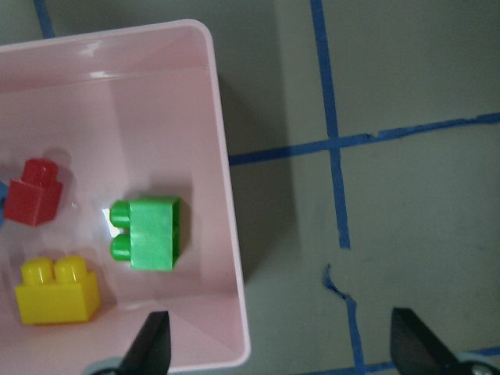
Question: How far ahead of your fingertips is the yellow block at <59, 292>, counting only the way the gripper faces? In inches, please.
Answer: 6.6

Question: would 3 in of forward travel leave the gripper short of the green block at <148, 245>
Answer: yes

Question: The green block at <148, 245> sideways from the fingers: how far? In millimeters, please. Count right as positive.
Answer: -104

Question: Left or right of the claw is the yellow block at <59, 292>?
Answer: left

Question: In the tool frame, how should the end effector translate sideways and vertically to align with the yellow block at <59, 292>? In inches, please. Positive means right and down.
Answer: (-7.5, 2.3)

